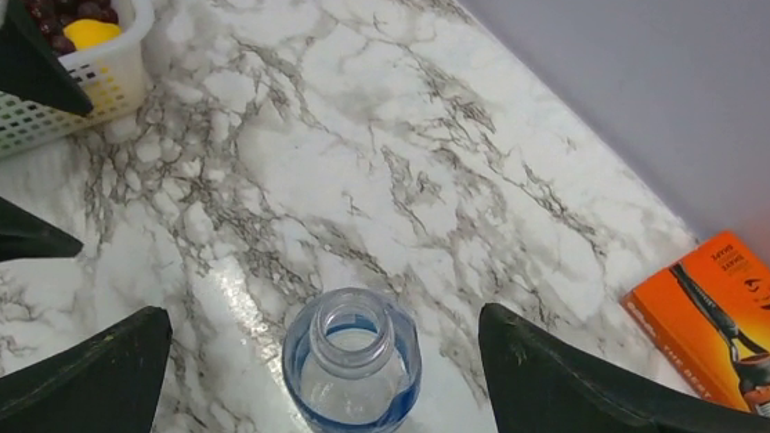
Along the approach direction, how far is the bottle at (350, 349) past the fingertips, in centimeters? ~1.9 centimeters
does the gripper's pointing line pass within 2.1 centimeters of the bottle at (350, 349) no
